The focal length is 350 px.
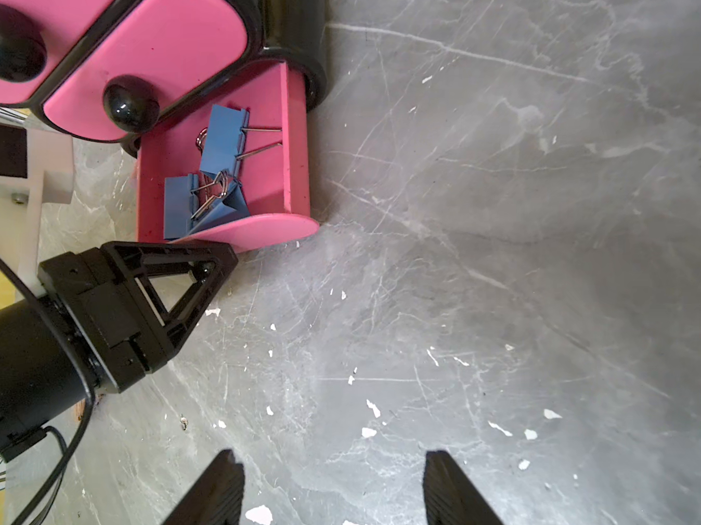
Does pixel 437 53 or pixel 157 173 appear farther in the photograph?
pixel 157 173

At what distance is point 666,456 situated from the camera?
0.478 feet

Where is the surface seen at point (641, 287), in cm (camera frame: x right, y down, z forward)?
(12.1, 1.0, 15.6)

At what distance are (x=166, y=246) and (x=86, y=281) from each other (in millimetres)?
52

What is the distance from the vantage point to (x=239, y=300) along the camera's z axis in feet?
0.909

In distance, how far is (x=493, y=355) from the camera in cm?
18.1

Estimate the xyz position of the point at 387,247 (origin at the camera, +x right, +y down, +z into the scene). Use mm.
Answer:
(22, -8, 216)

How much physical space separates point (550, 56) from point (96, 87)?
0.804 ft

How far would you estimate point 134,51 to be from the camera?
180mm

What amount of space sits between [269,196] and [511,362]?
183 mm

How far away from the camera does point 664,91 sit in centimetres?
16.0

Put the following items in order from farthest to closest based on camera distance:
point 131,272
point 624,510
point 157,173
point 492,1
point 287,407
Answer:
point 157,173 > point 287,407 > point 492,1 > point 131,272 > point 624,510

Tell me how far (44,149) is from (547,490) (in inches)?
11.75

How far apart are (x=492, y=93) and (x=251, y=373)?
232 millimetres

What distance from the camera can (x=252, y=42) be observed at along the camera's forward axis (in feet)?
0.624

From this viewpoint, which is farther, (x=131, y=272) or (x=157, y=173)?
(x=157, y=173)

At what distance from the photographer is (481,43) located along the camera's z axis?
20.2cm

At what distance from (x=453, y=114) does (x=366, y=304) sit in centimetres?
11.4

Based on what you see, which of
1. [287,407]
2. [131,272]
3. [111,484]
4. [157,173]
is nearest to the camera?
[131,272]

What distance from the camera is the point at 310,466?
227 millimetres

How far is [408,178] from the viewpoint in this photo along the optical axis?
0.706 ft

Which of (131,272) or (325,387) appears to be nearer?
(131,272)

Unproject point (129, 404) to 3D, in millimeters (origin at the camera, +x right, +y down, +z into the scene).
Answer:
(-230, 138, 345)
